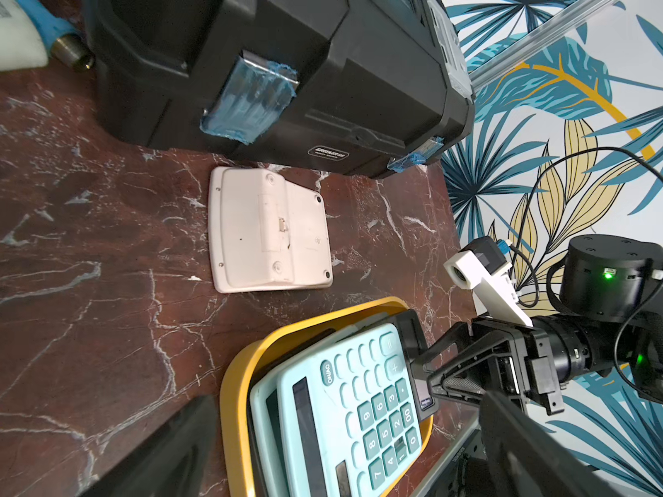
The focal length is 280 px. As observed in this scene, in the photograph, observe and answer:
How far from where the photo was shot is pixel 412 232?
0.544 metres

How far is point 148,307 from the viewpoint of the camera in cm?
22.7

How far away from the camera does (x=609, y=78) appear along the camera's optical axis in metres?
0.548

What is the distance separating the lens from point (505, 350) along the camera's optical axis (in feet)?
0.751

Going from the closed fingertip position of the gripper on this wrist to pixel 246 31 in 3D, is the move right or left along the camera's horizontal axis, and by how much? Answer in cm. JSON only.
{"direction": "left", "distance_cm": 5.3}

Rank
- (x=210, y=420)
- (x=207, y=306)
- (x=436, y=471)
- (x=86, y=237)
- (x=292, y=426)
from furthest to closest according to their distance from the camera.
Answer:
(x=436, y=471) → (x=207, y=306) → (x=86, y=237) → (x=292, y=426) → (x=210, y=420)

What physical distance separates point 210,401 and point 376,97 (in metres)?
0.247

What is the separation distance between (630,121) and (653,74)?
0.275ft

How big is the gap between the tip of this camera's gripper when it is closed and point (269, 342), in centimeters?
13.2

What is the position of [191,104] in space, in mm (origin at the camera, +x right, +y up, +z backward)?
(-97, 94, -200)

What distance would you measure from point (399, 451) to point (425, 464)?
0.719 ft

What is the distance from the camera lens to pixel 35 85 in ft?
0.698

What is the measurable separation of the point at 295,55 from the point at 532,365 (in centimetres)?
28.7

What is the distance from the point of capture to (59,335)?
0.629 ft

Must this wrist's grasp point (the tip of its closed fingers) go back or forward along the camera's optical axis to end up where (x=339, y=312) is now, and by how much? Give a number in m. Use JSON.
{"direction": "forward", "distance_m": 0.179}

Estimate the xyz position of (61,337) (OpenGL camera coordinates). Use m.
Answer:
(-0.175, -0.055, -0.192)

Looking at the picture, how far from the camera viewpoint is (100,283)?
21.1 centimetres

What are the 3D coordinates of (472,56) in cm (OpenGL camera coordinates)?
(35.2, 44.8, -67.1)

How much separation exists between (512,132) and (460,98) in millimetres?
460

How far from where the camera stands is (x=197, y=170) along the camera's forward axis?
28.1 centimetres

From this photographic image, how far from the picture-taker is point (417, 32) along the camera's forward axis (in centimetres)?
27.2

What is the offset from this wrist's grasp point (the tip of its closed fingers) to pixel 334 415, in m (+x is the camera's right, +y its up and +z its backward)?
(-0.003, -0.072, -0.122)

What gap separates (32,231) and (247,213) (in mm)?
144

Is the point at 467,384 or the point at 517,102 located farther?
the point at 517,102

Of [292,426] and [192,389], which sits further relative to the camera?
[192,389]

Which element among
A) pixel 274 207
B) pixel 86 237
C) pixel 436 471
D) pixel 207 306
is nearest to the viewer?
pixel 86 237

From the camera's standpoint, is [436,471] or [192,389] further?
[436,471]
